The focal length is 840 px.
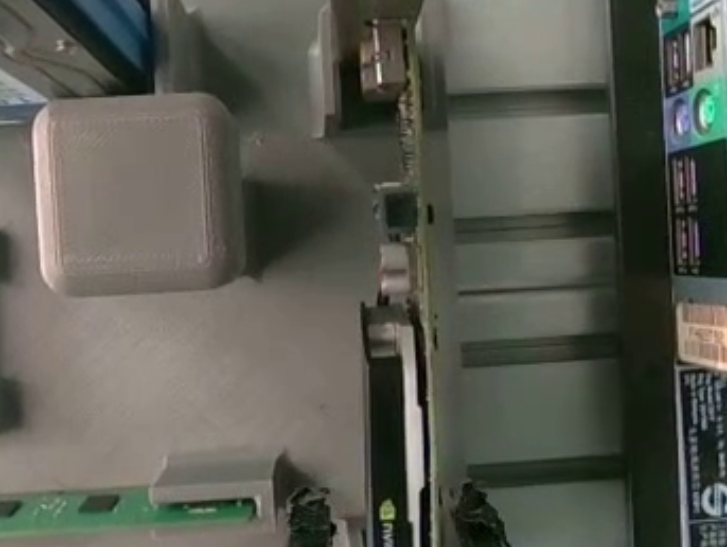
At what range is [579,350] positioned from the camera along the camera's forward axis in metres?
0.271

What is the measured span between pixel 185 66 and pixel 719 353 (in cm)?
16.8

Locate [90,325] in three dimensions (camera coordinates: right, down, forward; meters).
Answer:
(-0.085, 0.016, 0.258)

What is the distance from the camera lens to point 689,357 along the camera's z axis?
24.5cm

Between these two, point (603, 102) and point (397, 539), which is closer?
point (397, 539)

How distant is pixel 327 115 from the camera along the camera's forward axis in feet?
0.745

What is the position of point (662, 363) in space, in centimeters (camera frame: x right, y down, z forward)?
(9.2, 2.8, 25.7)

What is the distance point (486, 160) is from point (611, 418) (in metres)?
0.093

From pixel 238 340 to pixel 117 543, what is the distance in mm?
74

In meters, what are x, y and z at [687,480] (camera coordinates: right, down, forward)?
(0.100, 0.064, 0.257)

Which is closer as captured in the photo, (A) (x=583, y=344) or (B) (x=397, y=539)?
(B) (x=397, y=539)

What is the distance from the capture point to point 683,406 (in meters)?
0.256

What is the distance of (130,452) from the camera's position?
259mm

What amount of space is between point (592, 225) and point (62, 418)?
0.586 feet

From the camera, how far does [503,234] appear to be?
270 mm

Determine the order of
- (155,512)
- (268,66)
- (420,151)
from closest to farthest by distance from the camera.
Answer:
(420,151)
(155,512)
(268,66)

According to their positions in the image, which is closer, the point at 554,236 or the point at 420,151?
the point at 420,151

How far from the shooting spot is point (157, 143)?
4.72 inches

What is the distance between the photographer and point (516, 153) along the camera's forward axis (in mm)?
270

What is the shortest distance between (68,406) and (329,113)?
0.402 ft

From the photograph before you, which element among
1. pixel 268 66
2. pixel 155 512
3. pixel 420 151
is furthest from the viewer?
pixel 268 66

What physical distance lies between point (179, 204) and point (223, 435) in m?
0.154

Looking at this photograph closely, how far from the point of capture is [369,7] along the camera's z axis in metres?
0.168
